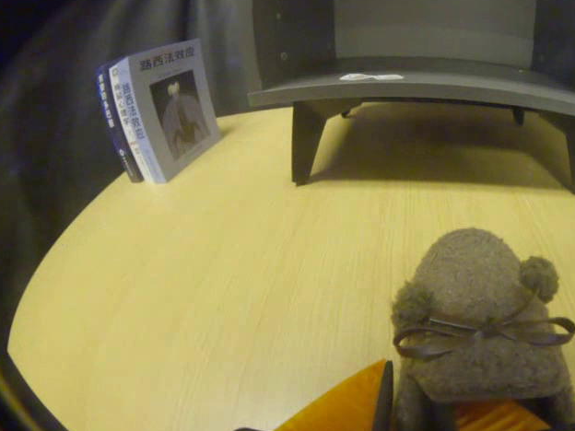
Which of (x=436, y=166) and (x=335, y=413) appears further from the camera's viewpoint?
(x=436, y=166)

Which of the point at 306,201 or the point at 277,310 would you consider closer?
the point at 277,310

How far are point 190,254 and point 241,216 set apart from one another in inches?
2.77

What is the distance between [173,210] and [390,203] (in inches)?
10.75

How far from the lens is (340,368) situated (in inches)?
6.40

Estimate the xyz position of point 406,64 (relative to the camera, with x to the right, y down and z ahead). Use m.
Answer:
(0.125, -0.224, 0.316)

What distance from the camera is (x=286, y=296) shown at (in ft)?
0.725

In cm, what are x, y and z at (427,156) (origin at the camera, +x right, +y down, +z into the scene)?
(16.4, -8.8, 33.5)

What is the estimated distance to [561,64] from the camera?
0.226 meters

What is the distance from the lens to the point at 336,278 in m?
0.221

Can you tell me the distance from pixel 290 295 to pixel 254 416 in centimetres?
10.6

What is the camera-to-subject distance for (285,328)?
199mm

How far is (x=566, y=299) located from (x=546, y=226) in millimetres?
94

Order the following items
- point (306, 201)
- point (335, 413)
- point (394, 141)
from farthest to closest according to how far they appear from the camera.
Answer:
point (394, 141) > point (306, 201) > point (335, 413)

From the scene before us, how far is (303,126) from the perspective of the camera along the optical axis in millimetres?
318

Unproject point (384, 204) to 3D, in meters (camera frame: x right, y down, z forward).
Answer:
(0.091, -0.012, 0.277)

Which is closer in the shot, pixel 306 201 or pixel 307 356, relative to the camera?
pixel 307 356

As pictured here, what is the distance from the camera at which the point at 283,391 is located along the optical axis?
16.1 centimetres

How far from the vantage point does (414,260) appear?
21.3 cm

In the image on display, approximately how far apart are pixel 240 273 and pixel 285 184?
0.139 metres

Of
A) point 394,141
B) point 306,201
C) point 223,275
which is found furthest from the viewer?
point 394,141

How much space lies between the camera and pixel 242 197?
1.158 feet

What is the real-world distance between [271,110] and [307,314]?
55.9cm
